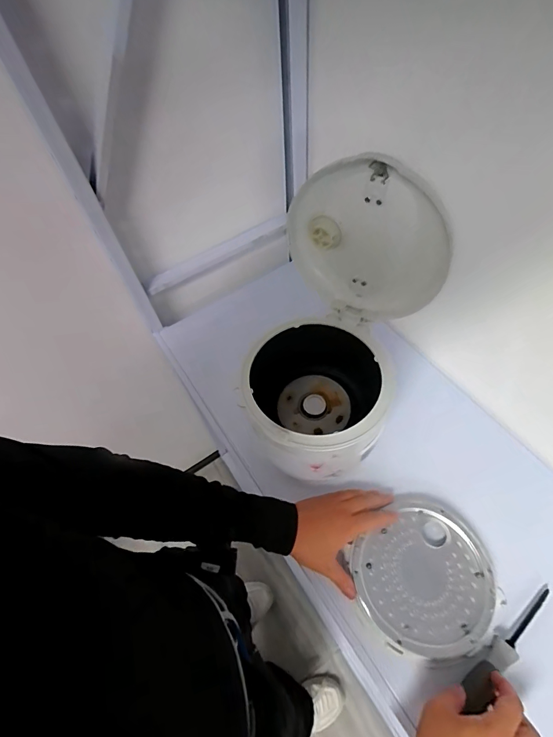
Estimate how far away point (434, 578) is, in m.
0.510
